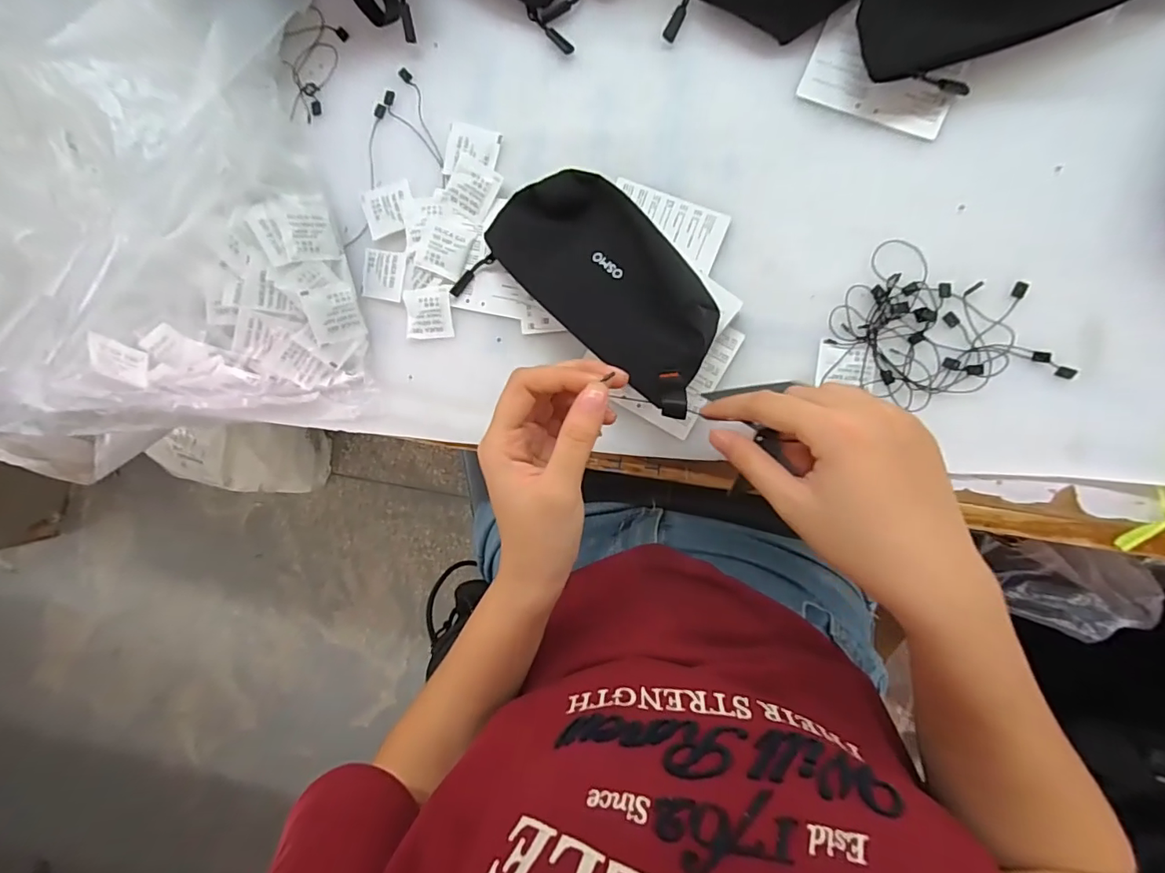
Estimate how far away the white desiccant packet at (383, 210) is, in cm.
41.5
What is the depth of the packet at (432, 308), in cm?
41.2
